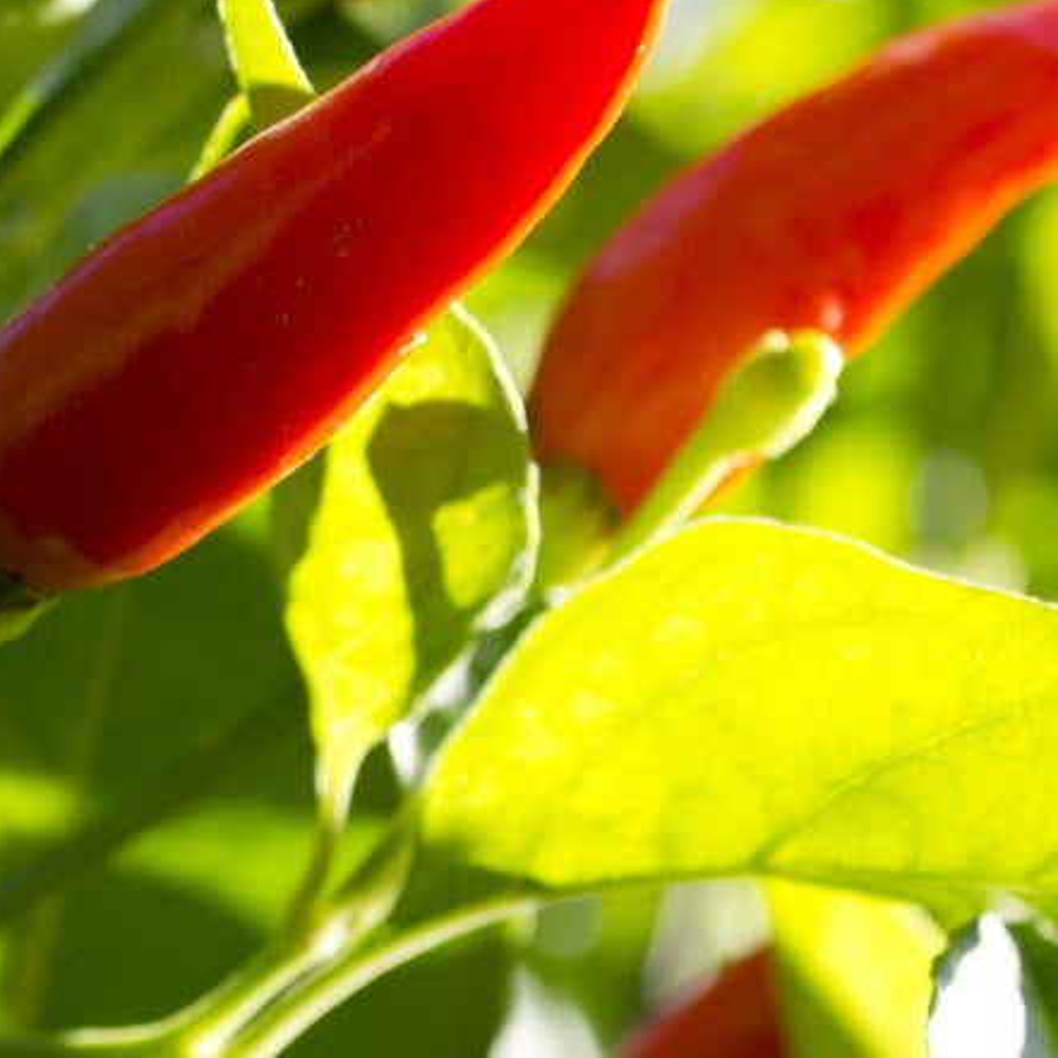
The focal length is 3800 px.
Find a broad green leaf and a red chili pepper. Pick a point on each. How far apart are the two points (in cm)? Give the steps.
Broad green leaf: at (406, 543), depth ≈ 25.9 cm
Red chili pepper: at (286, 284), depth ≈ 22.8 cm
Difference across the image ≈ 1.9 cm
Depth difference = 25.9 - 22.8 = 3.1 cm
Total distance = sqrt(difference across the image^2 + depth difference^2) = sqrt(1.9^2 + 3.1^2) = 3.6 cm
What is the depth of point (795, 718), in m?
0.256
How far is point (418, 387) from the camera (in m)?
0.252
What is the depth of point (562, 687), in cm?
26.2
